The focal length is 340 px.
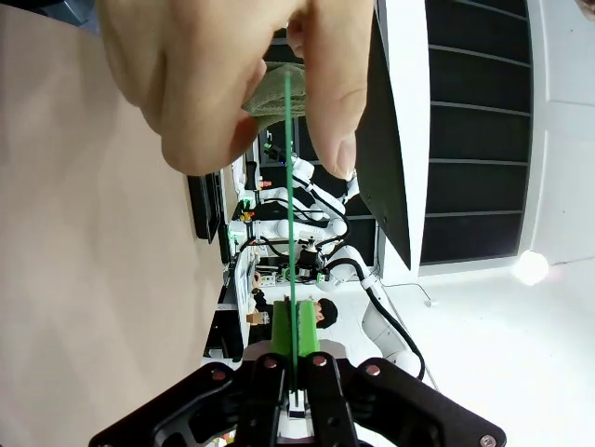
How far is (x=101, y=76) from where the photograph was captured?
291 mm

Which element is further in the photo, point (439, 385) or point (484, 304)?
point (484, 304)

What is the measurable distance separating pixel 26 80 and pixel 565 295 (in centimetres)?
612.6

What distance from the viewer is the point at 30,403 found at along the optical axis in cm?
15.9

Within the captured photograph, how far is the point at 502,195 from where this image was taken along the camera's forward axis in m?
5.100

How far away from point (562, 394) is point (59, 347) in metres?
4.411

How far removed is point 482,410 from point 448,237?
315.3 cm

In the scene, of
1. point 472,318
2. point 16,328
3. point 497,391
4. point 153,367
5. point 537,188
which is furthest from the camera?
point 537,188

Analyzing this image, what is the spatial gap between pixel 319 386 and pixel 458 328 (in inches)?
185.41

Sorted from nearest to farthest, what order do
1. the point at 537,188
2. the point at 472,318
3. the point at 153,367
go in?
the point at 153,367
the point at 472,318
the point at 537,188

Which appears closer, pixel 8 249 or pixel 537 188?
pixel 8 249

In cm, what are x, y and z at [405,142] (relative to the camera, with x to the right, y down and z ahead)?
(154.3, -121.5, 451.5)

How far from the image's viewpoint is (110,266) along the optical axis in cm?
32.2

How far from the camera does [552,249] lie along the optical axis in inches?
174.05

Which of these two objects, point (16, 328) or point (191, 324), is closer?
point (16, 328)

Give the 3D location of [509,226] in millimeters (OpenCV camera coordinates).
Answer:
(3880, -35, 5335)

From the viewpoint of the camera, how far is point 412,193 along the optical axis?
15.764 ft

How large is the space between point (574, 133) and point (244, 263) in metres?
4.984

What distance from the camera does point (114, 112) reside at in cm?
33.2

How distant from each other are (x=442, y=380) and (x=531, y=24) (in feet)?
18.685

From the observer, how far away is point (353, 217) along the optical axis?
17.035 feet

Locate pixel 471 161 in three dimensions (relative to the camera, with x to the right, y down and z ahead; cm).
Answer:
(280.3, -107.5, 484.3)

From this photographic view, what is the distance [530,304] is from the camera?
4223 millimetres
